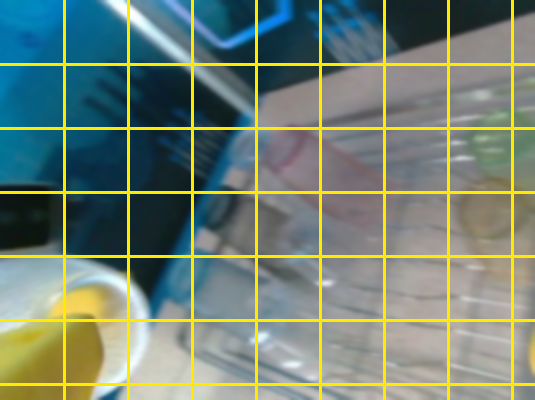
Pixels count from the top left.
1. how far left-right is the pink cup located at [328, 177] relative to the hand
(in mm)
20 mm right
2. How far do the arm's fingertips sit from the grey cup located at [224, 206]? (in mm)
~423 mm
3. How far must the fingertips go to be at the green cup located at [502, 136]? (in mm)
~325 mm
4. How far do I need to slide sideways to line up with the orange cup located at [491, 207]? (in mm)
142 mm right
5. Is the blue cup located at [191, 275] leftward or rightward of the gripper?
left
